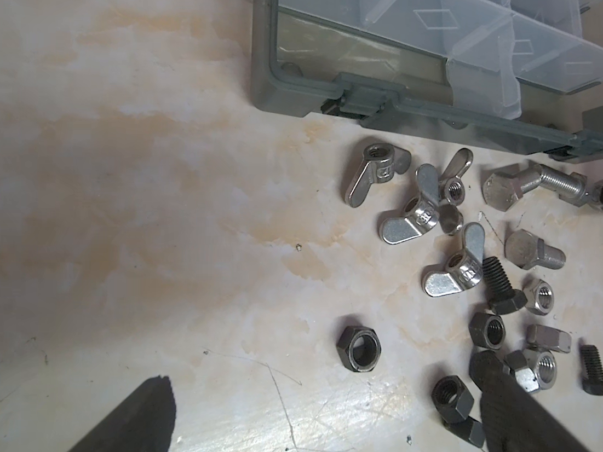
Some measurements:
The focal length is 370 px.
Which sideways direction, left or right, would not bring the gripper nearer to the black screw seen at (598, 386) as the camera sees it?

left

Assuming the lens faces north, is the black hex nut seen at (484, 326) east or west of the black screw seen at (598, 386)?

west

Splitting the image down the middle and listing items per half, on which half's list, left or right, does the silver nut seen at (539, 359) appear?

right

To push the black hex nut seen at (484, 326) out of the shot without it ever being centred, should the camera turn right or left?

left

